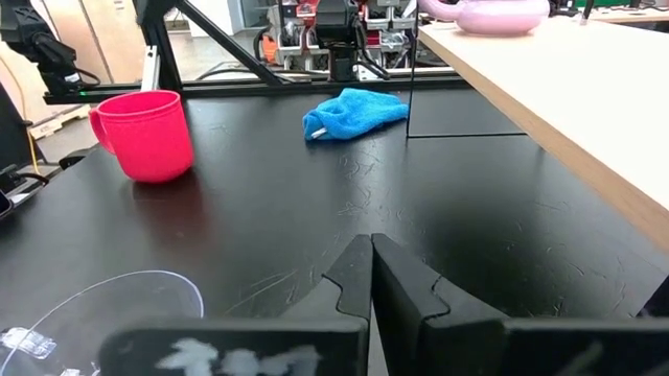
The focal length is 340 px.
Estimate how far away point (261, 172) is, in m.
0.42
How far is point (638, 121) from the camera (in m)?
0.14
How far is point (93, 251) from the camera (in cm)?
30.9
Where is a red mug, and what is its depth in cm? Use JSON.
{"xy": [138, 119], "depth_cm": 35.5}
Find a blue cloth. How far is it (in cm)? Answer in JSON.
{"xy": [361, 110], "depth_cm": 52.6}
